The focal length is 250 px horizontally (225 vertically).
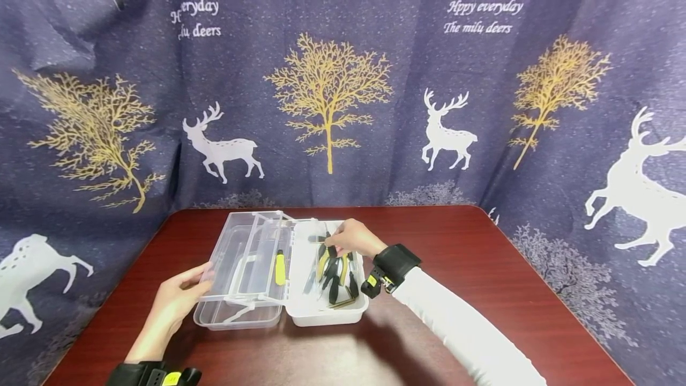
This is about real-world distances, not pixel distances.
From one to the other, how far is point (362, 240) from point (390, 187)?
1.304 feet

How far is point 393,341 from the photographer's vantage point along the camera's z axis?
483mm

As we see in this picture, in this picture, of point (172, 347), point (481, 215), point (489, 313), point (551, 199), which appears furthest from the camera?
point (481, 215)

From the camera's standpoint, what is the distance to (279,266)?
1.747ft

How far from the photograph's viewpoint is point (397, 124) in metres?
0.656

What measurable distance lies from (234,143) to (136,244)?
0.362 metres

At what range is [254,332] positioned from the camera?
19.23 inches

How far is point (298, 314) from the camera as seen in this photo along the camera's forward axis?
49.2cm

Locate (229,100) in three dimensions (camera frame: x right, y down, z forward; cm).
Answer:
(-26.6, -23.8, 57.9)

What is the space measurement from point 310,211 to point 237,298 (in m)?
0.461

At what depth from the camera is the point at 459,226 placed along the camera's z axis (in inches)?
31.78

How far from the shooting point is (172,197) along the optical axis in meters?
0.743

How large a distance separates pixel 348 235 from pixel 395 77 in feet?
1.376

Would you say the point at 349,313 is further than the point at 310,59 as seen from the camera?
No

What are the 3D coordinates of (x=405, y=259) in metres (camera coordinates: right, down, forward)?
(0.095, 0.114, 0.394)

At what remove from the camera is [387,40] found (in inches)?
21.53

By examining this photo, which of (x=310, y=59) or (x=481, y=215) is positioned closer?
(x=310, y=59)

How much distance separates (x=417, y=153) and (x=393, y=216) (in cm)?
25.7

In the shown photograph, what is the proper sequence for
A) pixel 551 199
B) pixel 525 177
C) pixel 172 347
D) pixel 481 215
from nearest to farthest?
pixel 172 347 < pixel 551 199 < pixel 525 177 < pixel 481 215

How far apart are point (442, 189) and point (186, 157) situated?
0.747 metres

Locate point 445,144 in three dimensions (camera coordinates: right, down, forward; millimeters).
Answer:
(292, -157, 725)

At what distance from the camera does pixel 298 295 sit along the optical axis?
0.553 meters
